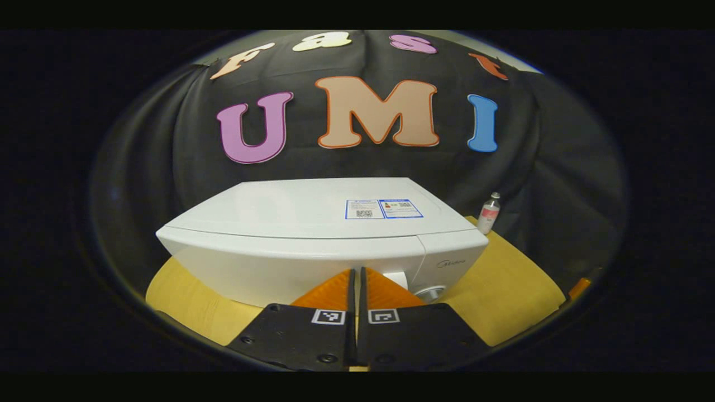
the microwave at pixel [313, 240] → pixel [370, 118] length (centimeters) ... 44.7
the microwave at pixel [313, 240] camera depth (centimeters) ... 14.7
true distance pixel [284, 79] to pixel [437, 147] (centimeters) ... 55.1
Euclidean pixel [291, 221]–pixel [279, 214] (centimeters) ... 2.9
